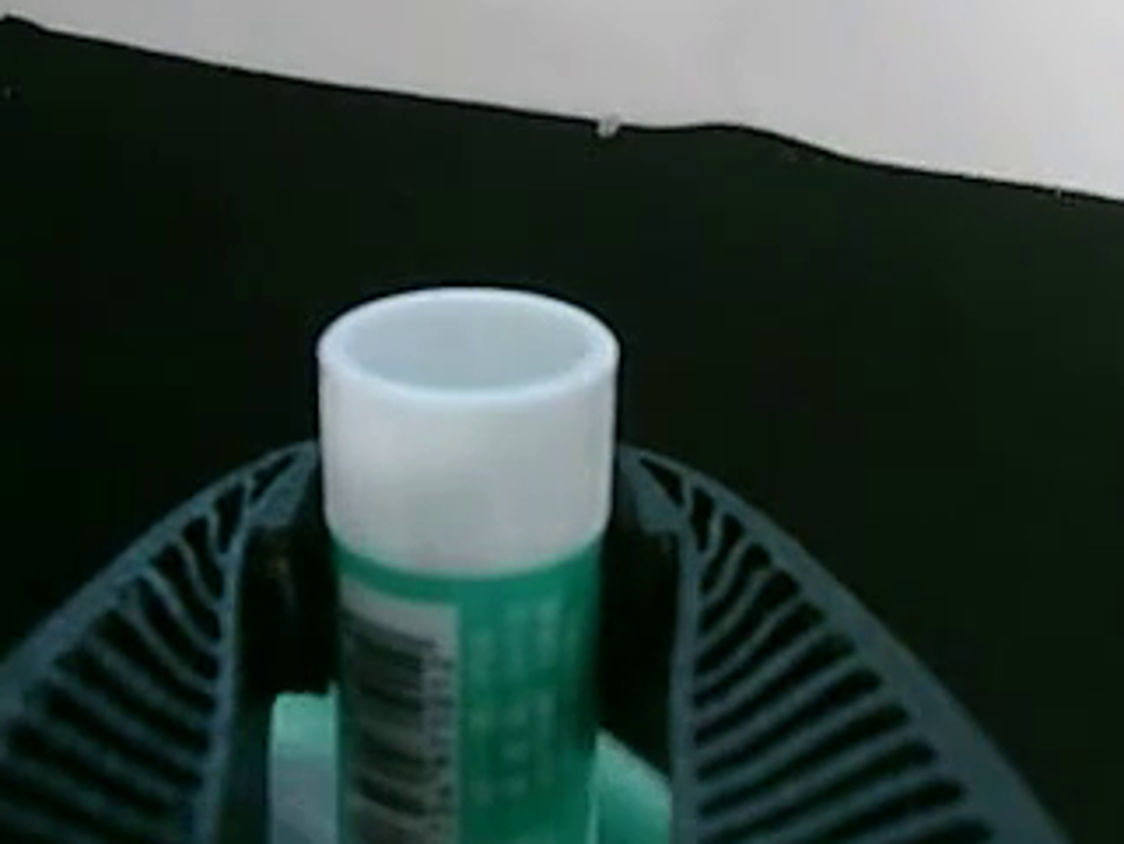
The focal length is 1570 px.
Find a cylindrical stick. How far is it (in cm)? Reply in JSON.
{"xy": [463, 733], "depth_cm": 11.8}
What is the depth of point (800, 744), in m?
0.10
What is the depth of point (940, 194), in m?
0.45
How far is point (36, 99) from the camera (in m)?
0.58
